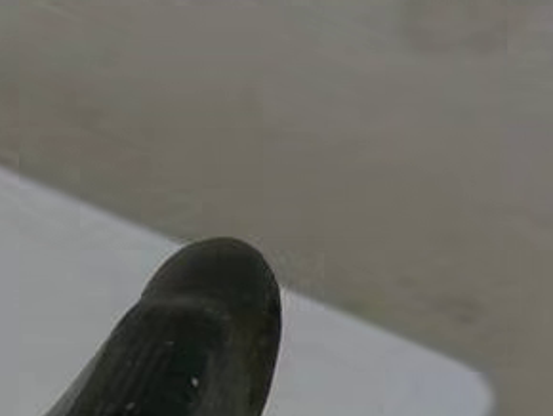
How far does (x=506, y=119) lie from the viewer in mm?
412

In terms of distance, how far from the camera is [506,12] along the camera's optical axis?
397 millimetres

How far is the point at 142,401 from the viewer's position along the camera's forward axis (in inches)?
2.59

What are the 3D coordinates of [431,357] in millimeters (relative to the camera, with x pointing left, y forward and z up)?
(-66, 319, -63)

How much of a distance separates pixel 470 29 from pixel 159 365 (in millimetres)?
376

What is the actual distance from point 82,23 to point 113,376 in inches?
20.26

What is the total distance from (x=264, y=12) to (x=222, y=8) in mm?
29

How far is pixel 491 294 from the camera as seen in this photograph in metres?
0.443

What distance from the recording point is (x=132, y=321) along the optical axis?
0.251 feet

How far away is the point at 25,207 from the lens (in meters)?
0.424

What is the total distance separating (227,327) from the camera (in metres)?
0.078

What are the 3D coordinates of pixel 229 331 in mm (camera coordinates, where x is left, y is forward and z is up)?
(4, 78, -12)

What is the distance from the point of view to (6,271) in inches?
14.57

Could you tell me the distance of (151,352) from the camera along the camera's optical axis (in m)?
0.071

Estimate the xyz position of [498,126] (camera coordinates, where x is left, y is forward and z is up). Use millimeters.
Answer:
(-123, 415, 45)

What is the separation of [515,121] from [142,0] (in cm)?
25.5
